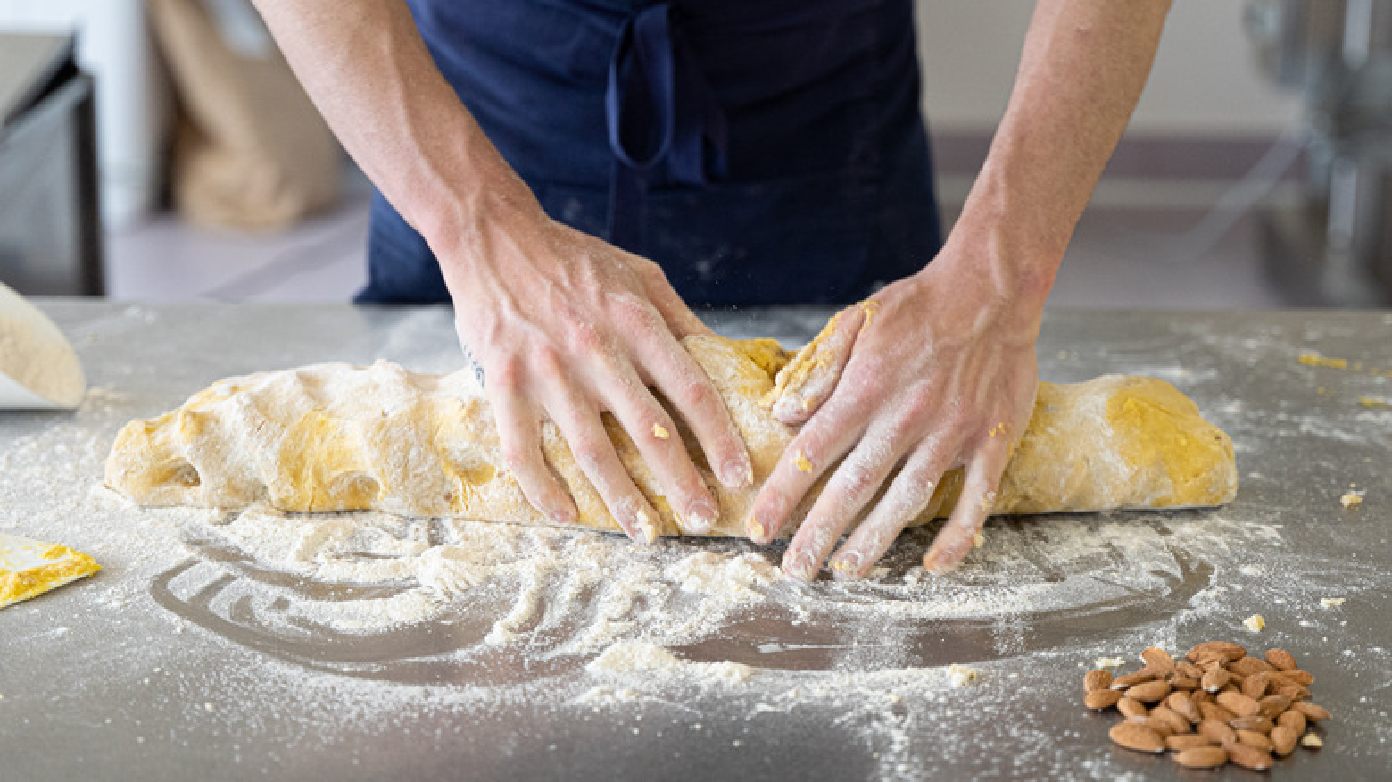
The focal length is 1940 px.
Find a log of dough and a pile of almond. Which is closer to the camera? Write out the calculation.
Log of dough: pixel (463, 452), depth ≈ 106.8 cm
Pile of almond: pixel (1210, 706), depth ≈ 87.9 cm
Compare the depths: 87.9 < 106.8
Closer to the camera: pile of almond
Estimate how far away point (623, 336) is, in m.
1.026
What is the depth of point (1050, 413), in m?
1.092
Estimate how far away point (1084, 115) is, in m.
1.111
